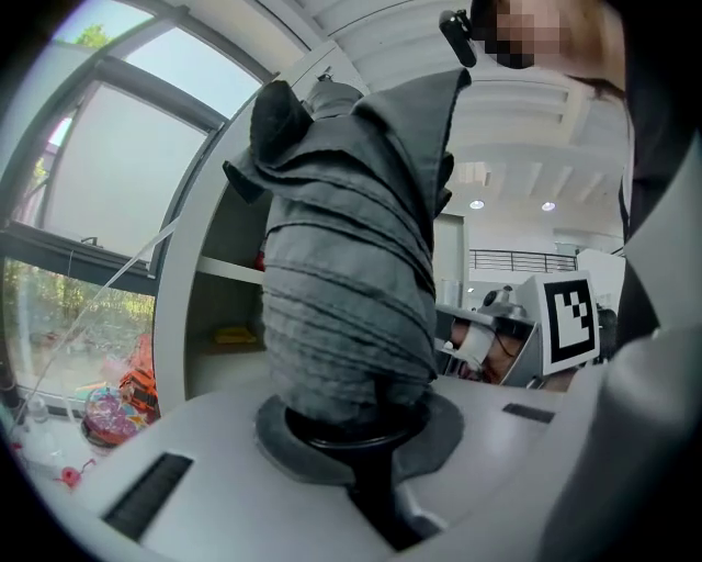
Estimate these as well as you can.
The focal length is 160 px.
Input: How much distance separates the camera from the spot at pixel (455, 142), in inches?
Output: 45.8 in
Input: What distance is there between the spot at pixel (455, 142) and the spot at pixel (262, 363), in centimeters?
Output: 213.9 cm
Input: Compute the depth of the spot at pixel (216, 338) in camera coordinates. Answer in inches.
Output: 15.5 in
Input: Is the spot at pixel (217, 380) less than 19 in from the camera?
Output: yes
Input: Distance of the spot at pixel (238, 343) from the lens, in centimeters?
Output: 43.9 cm
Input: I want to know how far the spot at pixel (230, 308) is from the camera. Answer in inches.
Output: 18.5 in
